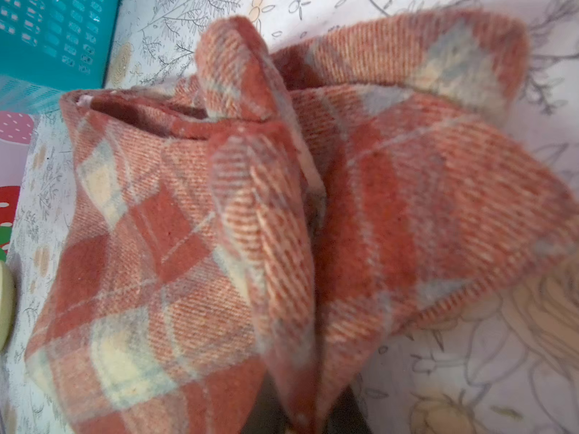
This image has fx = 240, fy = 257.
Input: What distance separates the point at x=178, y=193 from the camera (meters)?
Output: Maybe 0.111 meters.
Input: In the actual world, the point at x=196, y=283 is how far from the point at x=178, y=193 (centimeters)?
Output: 3.8 centimeters
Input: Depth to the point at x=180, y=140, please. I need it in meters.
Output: About 0.110 meters from the camera.
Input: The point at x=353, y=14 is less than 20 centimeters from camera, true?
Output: yep
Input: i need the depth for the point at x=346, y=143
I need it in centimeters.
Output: Maybe 7.5 centimeters.
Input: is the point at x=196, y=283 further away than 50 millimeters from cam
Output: yep
